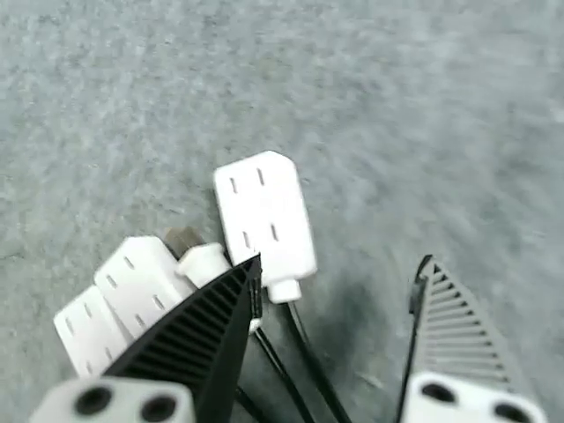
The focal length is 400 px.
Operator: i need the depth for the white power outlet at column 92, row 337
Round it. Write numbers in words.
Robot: Seventeen centimetres.
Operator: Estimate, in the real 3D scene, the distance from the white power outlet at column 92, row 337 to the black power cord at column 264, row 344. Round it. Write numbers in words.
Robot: Eight centimetres.
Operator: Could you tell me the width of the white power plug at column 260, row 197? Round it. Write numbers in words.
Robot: Three centimetres.
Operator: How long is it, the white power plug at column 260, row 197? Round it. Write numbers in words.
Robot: Six centimetres.
